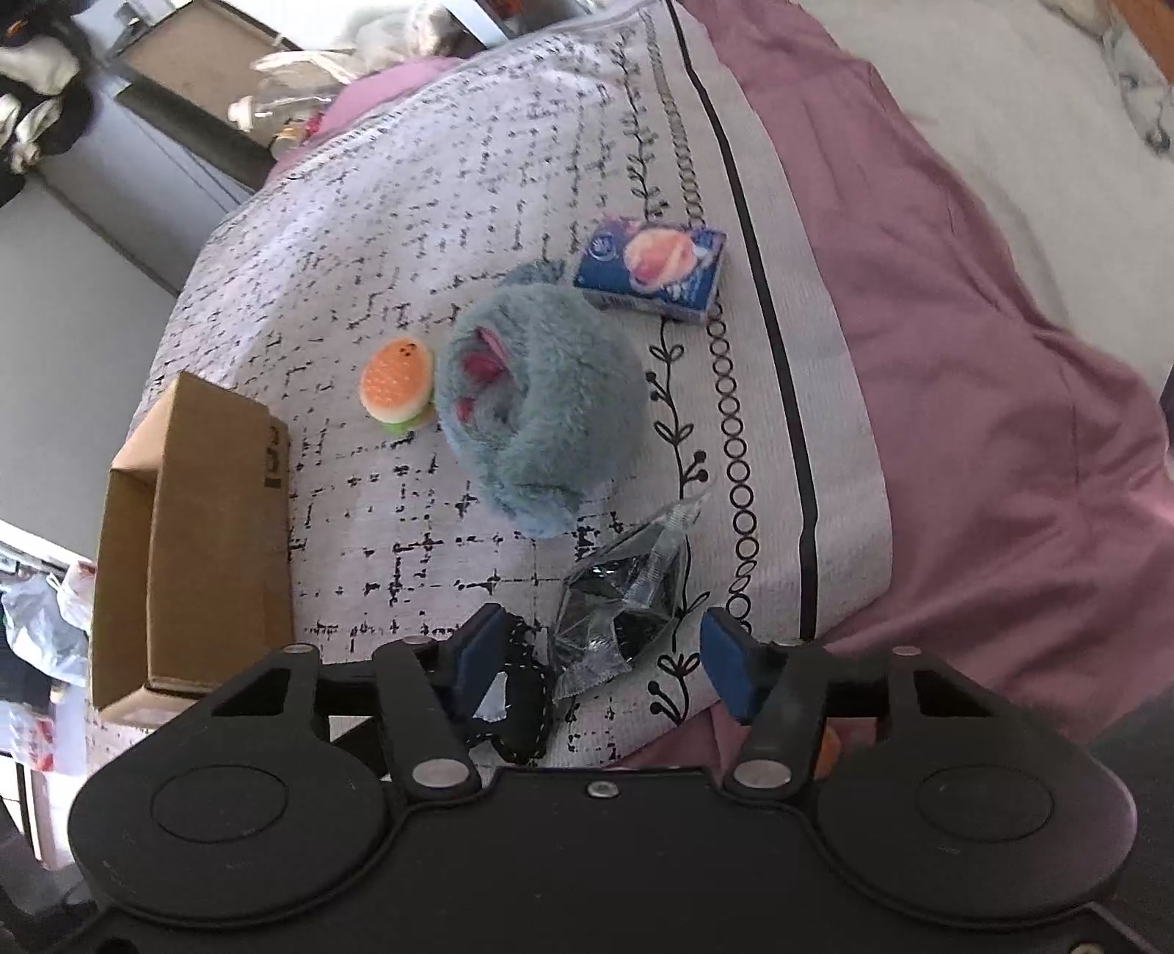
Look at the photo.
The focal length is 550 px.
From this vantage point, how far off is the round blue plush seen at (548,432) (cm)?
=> 20.1 cm
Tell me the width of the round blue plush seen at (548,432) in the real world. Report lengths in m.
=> 0.082 m
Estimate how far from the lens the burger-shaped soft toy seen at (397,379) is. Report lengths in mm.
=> 272 mm
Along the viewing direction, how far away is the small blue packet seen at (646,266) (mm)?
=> 262 mm
